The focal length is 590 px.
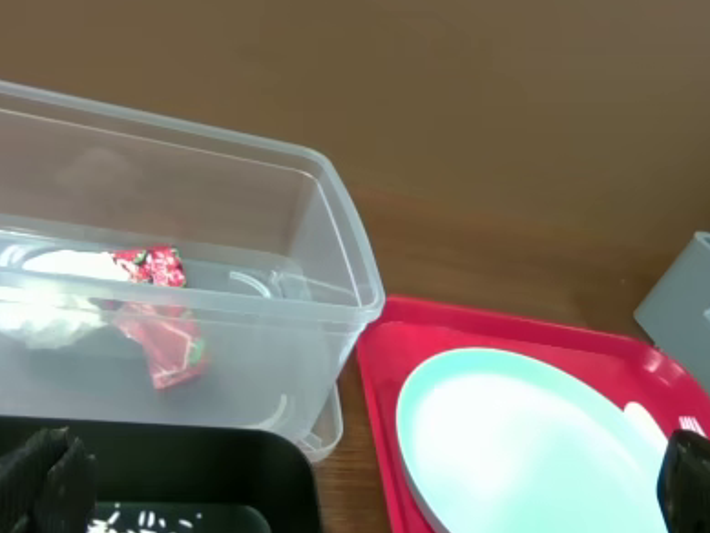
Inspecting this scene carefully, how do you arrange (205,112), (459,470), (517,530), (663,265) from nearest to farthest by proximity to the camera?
(517,530)
(459,470)
(205,112)
(663,265)

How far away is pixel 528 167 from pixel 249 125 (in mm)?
308

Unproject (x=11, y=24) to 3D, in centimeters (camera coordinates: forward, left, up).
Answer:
(50.0, 28.8, 20.4)

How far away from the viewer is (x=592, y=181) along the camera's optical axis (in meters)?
0.68

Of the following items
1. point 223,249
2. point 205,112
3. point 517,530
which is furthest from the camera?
point 205,112

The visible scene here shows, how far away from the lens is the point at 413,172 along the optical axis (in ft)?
2.09

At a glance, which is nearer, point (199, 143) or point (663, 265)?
point (199, 143)

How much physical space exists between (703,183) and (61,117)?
2.297 feet

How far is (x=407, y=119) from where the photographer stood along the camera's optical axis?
0.60 meters

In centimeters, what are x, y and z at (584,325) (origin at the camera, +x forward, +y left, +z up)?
(54.0, -21.3, -5.5)

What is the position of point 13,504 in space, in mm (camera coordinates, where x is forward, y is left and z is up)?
(79, 44, -31)

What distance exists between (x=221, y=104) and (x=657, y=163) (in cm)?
49.9

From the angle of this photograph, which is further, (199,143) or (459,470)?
(199,143)

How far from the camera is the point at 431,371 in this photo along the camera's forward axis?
38.8 centimetres

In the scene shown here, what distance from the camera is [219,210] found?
413 mm

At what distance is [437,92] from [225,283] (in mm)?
310

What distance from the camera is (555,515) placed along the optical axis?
1.078 feet

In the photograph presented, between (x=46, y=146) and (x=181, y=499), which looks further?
(x=46, y=146)

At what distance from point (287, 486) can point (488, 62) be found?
466mm

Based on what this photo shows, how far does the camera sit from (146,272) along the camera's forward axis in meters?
0.38

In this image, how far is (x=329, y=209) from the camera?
355mm

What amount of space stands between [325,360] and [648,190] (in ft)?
1.89

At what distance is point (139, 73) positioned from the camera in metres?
0.54
